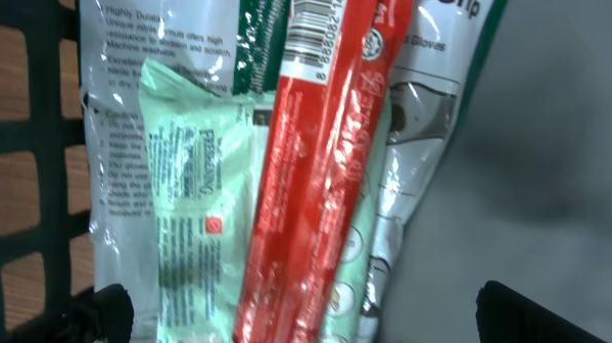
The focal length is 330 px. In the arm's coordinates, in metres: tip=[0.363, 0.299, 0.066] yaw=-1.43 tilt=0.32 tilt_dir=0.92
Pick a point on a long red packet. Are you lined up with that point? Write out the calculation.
Long red packet: at (325, 175)
Going straight down, the gripper lands at: (302, 298)
Offset right in the picture ≈ 0.005 m
Offset up in the picture ≈ 0.037 m
Picture right, in the arm's axes = (cos(yaw), sin(yaw)) = (cos(-1.43), sin(-1.43)) = (0.140, -0.990)
Picture up, in the arm's axes = (-sin(yaw), cos(yaw)) = (0.990, 0.140)
Move = offset right * picture right + offset up * picture up = 0.005 * (0.140, -0.990) + 0.037 * (0.990, 0.140) = (0.037, 0.000) m
Goal = tip + move = (0.363, 0.299) + (0.037, 0.000) = (0.400, 0.299) m
Length of the move = sqrt(0.037^2 + 0.000^2) = 0.037 m
Lined up (within 0.02 m)? 0.037 >= 0.02, so no
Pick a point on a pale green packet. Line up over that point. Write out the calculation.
Pale green packet: at (198, 204)
Going straight down, the gripper lands at: (302, 298)
Offset right in the picture ≈ -0.034 m
Offset up in the picture ≈ 0.025 m
Picture right, in the arm's axes = (cos(yaw), sin(yaw)) = (cos(-1.43), sin(-1.43)) = (0.140, -0.990)
Picture up, in the arm's axes = (-sin(yaw), cos(yaw)) = (0.990, 0.140)
Move = offset right * picture right + offset up * picture up = -0.034 * (0.140, -0.990) + 0.025 * (0.990, 0.140) = (0.020, 0.037) m
Goal = tip + move = (0.363, 0.299) + (0.020, 0.037) = (0.383, 0.336) m
Length of the move = sqrt(0.020^2 + 0.037^2) = 0.042 m
Already lined up (within 0.02 m)? 0.042 >= 0.02, so no
